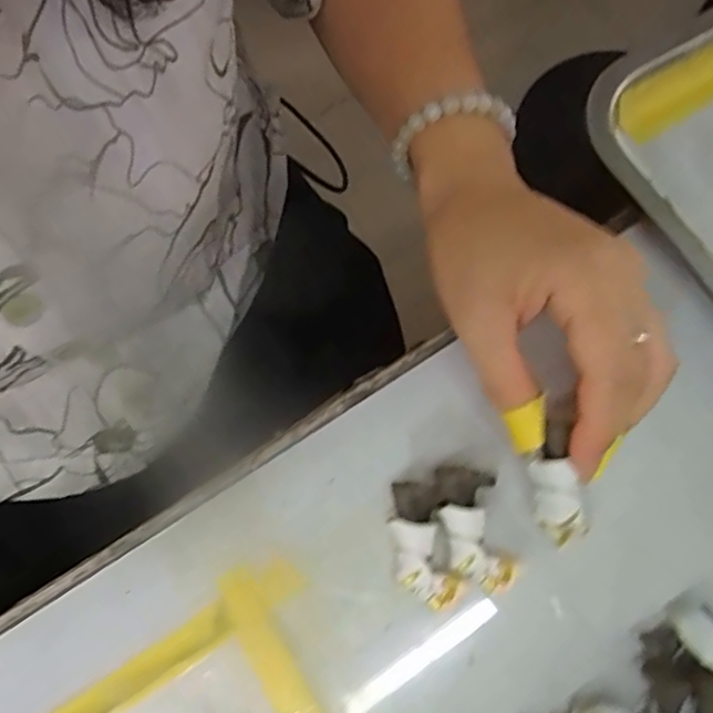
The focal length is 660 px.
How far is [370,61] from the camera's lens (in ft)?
1.09

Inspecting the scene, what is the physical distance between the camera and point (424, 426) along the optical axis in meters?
0.28

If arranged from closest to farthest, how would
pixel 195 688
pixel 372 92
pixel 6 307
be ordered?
pixel 6 307 < pixel 195 688 < pixel 372 92

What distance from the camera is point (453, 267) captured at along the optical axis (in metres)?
0.25

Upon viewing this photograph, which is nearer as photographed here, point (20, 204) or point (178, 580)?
point (20, 204)

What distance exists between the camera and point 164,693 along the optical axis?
24.7cm

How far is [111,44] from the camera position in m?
0.20

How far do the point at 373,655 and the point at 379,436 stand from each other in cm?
8.5

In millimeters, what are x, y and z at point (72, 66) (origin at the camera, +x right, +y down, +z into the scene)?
(-85, -87, 198)

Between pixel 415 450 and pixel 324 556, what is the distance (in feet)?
0.18

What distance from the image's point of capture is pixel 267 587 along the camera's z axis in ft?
0.85

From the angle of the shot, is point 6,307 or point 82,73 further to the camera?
point 6,307

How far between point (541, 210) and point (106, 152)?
0.503 feet

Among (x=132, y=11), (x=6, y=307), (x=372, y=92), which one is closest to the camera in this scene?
(x=132, y=11)

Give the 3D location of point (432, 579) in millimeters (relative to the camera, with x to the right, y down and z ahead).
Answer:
(28, 83, 246)

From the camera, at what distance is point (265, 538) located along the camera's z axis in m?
0.27

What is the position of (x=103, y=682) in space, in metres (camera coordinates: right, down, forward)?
(-0.095, 0.123, 0.250)

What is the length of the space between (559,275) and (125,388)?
0.21 m

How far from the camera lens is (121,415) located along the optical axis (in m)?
0.32

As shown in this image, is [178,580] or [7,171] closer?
[7,171]

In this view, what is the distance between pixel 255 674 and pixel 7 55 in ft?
0.73

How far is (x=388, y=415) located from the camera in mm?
282

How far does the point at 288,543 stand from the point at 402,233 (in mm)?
467
